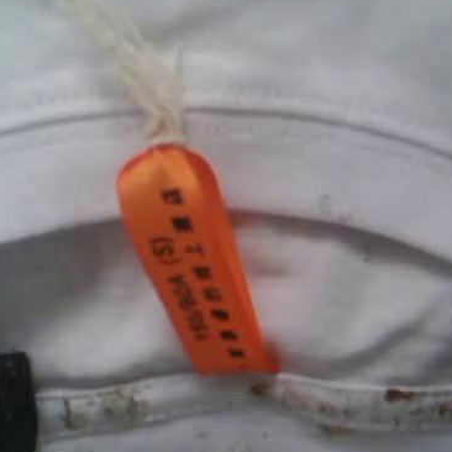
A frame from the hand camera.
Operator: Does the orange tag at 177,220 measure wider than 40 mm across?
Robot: No
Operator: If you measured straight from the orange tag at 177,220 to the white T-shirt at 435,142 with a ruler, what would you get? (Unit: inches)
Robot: Looks like 1.9 in.
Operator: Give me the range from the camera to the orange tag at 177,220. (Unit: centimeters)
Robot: Close to 9.4 cm.
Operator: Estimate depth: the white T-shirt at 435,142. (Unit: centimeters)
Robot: Looks like 10.7 cm.
